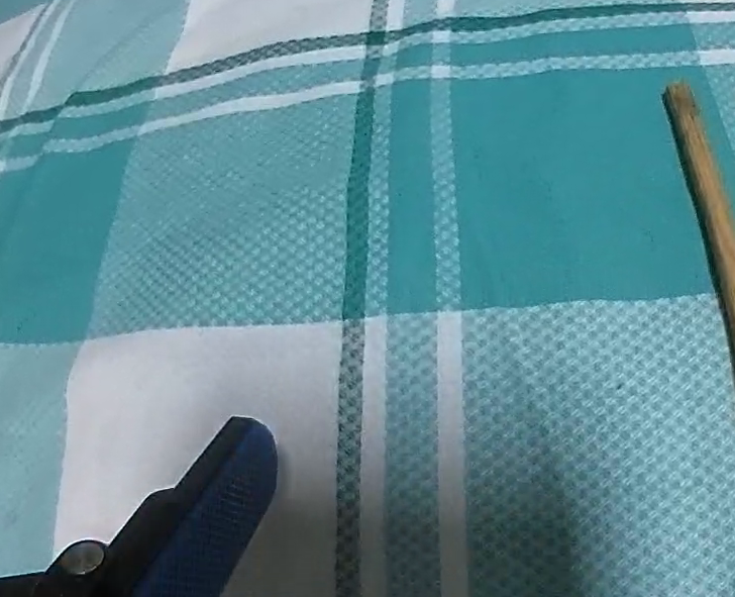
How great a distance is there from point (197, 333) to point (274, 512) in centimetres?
4.7

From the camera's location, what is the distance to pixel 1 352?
16.7cm

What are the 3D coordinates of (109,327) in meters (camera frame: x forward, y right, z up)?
(0.158, -0.070, -0.009)

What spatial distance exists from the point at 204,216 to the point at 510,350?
0.09m

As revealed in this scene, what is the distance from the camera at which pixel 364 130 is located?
0.16m

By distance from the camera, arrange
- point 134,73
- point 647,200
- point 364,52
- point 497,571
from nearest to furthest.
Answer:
point 497,571 → point 647,200 → point 364,52 → point 134,73

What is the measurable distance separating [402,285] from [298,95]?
7.3cm

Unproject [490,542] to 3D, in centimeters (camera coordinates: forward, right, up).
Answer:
(11.1, 2.1, -4.7)

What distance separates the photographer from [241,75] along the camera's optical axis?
18.7cm

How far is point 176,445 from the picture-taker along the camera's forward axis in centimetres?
13.8

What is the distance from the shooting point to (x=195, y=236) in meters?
0.16

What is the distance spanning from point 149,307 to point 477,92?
0.10 m

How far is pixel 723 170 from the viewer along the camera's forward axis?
0.13m

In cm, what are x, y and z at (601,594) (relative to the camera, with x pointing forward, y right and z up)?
(10.0, 4.0, -5.6)

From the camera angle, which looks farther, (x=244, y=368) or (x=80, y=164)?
(x=80, y=164)

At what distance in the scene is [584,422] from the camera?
0.12 metres

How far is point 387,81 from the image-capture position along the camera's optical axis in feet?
0.55

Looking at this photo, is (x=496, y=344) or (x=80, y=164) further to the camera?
(x=80, y=164)

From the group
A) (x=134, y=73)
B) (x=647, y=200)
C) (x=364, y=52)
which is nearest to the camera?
(x=647, y=200)

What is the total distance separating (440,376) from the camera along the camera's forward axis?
0.13 meters

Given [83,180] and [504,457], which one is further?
[83,180]

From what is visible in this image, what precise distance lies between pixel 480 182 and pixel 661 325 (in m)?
0.06

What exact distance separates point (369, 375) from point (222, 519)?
0.152 ft
